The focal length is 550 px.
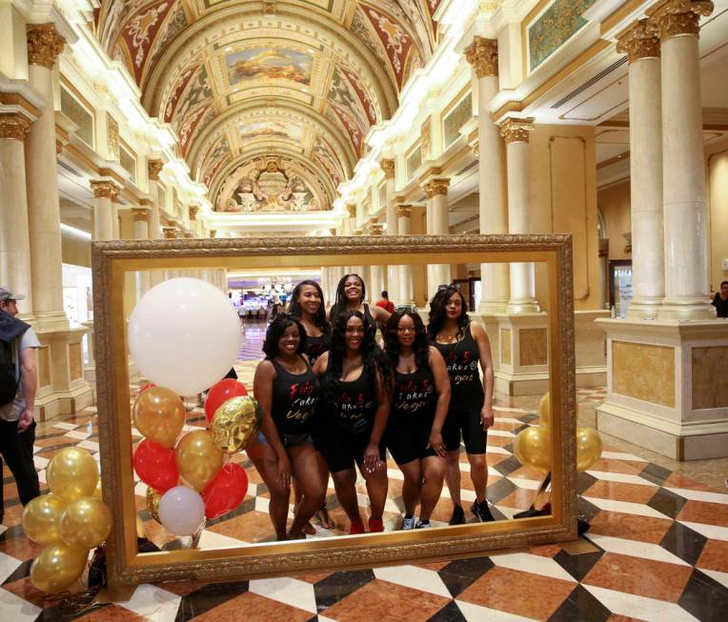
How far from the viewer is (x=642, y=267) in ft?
17.8

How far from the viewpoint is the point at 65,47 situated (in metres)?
8.12

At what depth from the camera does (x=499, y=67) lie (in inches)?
322

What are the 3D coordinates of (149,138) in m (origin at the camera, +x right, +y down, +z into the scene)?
(-5.68, -4.56, 14.61)

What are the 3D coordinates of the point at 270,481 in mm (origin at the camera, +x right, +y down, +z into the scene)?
(-528, 959, 3109)

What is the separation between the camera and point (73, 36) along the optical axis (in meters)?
7.86

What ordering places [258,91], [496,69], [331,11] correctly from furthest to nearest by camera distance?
[258,91], [331,11], [496,69]

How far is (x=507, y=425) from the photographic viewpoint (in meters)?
5.62

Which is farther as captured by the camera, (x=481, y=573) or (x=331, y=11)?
(x=331, y=11)

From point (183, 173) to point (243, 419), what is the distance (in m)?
19.2

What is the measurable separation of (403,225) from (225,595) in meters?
13.2

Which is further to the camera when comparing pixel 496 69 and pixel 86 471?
pixel 496 69

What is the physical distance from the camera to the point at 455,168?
441 inches

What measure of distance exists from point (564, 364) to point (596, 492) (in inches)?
54.6

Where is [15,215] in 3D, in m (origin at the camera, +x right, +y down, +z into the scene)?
(-4.39, -1.20, 6.97)

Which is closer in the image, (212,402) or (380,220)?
(212,402)

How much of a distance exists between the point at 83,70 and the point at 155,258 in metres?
9.30

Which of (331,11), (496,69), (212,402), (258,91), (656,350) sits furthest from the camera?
(258,91)

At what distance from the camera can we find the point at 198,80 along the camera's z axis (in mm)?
19031

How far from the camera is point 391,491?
4242 millimetres

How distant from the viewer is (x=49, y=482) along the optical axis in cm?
293

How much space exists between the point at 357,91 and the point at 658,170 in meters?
15.3

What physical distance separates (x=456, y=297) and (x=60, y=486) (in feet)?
7.86
